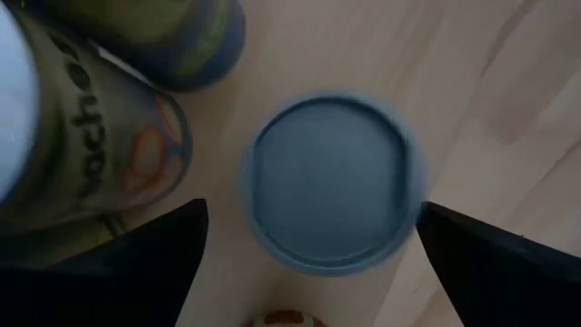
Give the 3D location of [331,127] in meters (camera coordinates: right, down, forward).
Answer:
(0.014, -0.014, 0.104)

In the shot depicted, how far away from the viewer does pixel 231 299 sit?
0.511ft

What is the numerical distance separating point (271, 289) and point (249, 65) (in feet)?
0.393

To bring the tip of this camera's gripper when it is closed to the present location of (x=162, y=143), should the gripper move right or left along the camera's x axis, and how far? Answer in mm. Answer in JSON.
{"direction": "left", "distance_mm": 64}

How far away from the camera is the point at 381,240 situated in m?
0.103

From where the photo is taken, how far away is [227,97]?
0.515ft

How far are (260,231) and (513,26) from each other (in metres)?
0.357

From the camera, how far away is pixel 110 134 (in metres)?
0.087

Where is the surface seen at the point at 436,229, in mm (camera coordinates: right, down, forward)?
(47, 20, 95)

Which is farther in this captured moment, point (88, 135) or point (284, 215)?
point (284, 215)

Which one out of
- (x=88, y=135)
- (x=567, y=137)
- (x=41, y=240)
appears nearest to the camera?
(x=88, y=135)

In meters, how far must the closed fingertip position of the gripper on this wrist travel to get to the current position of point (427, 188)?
0.078

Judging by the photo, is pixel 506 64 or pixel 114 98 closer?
pixel 114 98

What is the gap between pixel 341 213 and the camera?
0.339 ft

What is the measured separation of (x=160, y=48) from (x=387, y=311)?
31.0 cm

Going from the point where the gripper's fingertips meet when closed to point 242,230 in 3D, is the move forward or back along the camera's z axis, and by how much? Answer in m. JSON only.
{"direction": "forward", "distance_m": 0.047}

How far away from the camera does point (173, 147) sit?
0.134m

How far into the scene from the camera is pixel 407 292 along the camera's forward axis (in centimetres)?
30.1

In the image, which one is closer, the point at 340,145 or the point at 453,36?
the point at 340,145

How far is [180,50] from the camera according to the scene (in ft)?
0.368

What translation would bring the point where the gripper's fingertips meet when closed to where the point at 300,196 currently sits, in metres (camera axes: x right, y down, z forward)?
(-0.007, -0.008, -0.005)

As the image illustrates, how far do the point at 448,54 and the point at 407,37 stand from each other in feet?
0.078

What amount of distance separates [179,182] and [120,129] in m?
0.066

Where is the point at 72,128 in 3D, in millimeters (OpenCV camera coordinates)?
(-54, -9, 71)

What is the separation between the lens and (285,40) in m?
0.158

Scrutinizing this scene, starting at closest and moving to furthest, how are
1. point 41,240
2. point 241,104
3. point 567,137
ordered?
point 41,240 → point 241,104 → point 567,137

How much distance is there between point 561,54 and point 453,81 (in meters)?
0.253
